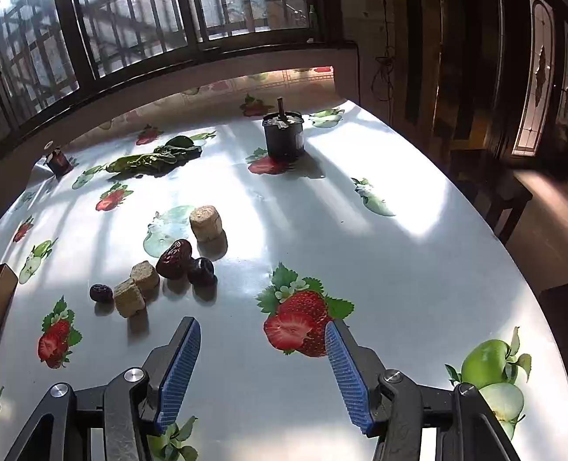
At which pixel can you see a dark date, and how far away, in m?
(101, 292), 0.223 m

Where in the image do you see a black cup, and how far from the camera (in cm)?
(283,136), 37.3 cm

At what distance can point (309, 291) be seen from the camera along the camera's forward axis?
0.746 feet

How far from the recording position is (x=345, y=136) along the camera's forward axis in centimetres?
43.0

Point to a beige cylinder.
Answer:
(205, 217)

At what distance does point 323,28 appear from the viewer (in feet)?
3.328

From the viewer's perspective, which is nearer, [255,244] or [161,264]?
[161,264]

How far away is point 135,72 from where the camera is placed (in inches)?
41.83

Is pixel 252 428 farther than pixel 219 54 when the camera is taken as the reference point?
No

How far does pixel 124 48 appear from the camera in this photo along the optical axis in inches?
38.43

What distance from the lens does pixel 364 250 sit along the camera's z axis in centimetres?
25.5

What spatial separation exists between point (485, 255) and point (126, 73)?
1.557 metres

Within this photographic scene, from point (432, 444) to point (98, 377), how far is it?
27.6cm

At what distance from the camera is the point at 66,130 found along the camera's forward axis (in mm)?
1012

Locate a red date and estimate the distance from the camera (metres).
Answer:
(176, 259), 0.242 metres

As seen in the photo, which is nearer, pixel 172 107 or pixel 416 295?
pixel 416 295

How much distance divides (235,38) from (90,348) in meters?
1.368

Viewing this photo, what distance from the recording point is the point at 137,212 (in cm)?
33.9

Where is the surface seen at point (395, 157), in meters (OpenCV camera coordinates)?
(0.150, -0.099, 0.330)

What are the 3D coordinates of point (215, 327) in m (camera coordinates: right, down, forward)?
(-0.056, 0.080, 0.208)

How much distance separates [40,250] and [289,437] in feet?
1.500

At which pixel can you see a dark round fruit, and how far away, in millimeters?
[201, 272], 230 millimeters
